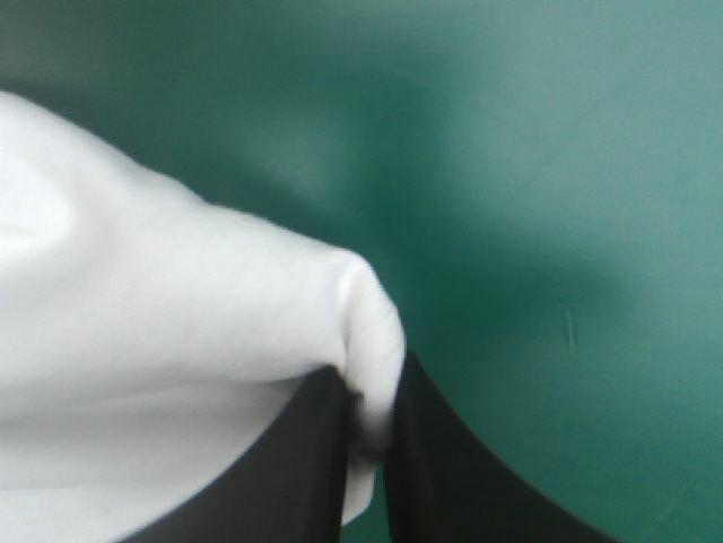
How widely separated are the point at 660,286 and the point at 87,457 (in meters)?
0.120

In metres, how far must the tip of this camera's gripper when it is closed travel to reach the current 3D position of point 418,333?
0.021

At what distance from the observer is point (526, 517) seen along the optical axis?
0.064 m

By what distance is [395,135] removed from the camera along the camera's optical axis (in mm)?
99

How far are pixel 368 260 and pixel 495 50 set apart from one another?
44 millimetres

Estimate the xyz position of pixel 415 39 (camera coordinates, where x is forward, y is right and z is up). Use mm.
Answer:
(94, 9, 35)

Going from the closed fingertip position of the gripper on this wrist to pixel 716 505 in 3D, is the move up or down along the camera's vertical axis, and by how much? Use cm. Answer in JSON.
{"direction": "down", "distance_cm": 2.4}

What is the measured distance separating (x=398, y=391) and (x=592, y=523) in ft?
0.204

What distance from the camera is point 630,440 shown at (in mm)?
117

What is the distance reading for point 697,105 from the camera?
0.314 ft

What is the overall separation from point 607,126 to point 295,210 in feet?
0.188

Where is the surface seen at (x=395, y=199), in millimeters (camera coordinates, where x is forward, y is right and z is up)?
(103, 7, 9)

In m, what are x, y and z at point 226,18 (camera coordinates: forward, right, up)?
(0.095, -0.022, 0.038)

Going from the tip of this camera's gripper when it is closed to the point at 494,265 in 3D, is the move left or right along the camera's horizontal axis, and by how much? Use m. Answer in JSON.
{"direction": "right", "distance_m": 0.024}

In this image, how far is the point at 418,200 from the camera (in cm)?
10.3

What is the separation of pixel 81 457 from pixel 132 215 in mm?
55

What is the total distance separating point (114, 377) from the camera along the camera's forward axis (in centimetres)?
10.9

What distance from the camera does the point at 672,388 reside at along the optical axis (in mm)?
113

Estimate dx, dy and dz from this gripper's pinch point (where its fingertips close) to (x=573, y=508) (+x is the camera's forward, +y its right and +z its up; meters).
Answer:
(0.002, 0.046, -0.026)

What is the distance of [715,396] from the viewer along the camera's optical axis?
113 mm

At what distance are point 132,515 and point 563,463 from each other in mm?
94

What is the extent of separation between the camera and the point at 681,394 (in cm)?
11.3
